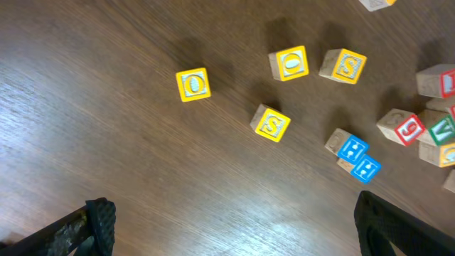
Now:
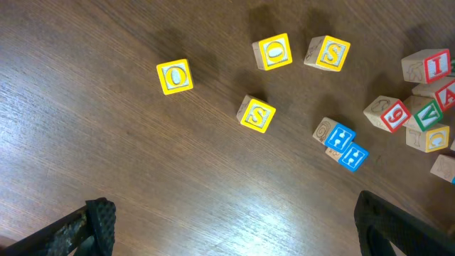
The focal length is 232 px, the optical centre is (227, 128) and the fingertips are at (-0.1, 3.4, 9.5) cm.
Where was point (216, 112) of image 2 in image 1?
[231, 119]
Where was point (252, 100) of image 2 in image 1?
[268, 110]
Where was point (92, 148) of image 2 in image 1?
[108, 151]
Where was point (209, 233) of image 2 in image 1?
[218, 239]
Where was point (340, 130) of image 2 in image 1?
[354, 142]
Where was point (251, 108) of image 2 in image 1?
[266, 117]
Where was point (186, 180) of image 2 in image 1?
[198, 186]
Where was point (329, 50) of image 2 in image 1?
[345, 63]
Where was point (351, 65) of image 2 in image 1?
[366, 78]
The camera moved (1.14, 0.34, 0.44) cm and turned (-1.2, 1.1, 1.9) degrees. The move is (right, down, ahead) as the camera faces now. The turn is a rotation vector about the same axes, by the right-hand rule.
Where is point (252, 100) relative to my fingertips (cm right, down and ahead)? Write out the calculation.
Match in image 1: (268, 110)
Lens distortion: small, but the shift is too small to rely on once the turn is undone
Depth by eye ≈ 24.6 cm
Right of the camera = (x − centre x) × depth ÷ focal length = (252 − 227) × 24.6 ÷ 232 = 2.7 cm
Down from the camera = (y − centre y) × depth ÷ focal length = (100 − 128) × 24.6 ÷ 232 = -3.0 cm
Offset = (right, down, depth) − fingertips = (2.7, -3.0, 24.6) − (-0.1, 3.4, 9.5) = (2.8, -6.4, 15.1) cm
Between the fingers? no
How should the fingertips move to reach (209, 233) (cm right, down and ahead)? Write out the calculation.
Match in image 1: (218, 239)
Lens distortion: small
Corrected for the turn = (218, 239) rotated by (1.2, -1.1, -1.9) degrees = (217, 233)
Shift in x = 217 − 209 = 8 px, too small to triangulate
Depth by eye ≈ 32.7 cm
Right of the camera = (x − centre x) × depth ÷ focal length = (209 − 227) × 32.7 ÷ 232 = -2.5 cm
Down from the camera = (y − centre y) × depth ÷ focal length = (233 − 128) × 32.7 ÷ 232 = 14.8 cm
Offset = (right, down, depth) − fingertips = (-2.5, 14.8, 32.7) − (-0.1, 3.4, 9.5) = (-2.4, 11.4, 23.2) cm
Between the fingers? no
